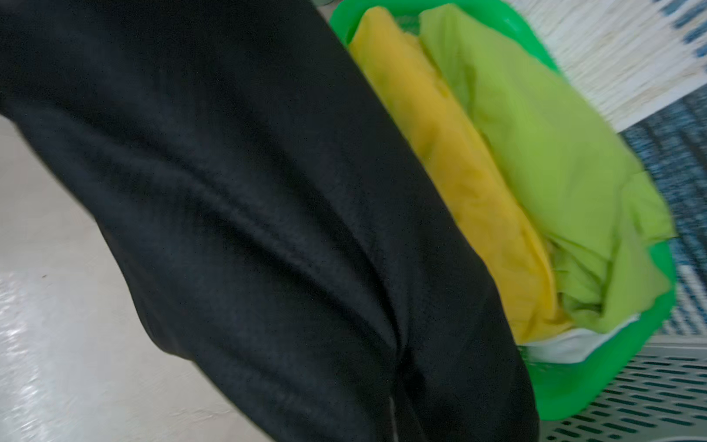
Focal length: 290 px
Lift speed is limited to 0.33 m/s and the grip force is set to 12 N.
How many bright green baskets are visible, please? There is one bright green basket.
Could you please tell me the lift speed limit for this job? The lift speed limit is 0.33 m/s.
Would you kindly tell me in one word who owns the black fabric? Unknown
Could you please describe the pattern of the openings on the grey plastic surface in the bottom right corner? It has rows of narrow, elongated slots.
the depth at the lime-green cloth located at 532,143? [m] 0.239
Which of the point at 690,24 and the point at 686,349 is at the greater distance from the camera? point at 686,349
